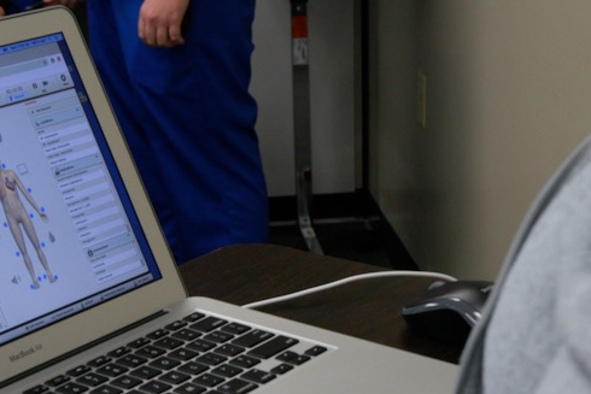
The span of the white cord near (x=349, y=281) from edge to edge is 3 millimeters.
